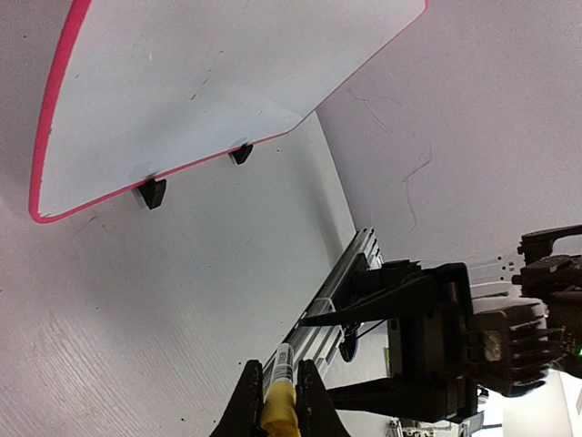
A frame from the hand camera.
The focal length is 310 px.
Could you tell me how far apart the spot at column 230, row 354 and the spot at column 436, row 269 really are?

0.247 m.

the depth at the spot at column 23, row 245?

0.172 m.

Depth reading at the spot at column 436, row 269?

0.180 m.

Compute the depth of the spot at column 423, row 115 in camera coordinates.

0.614 m.

Which one is deeper in the image, the spot at column 216, row 63 or the spot at column 414, row 73?

The spot at column 414, row 73.

Quick one: depth of the spot at column 230, row 354?

0.323 m.

Can you tell how far the spot at column 391, row 373 is from the camera?

0.191 m.

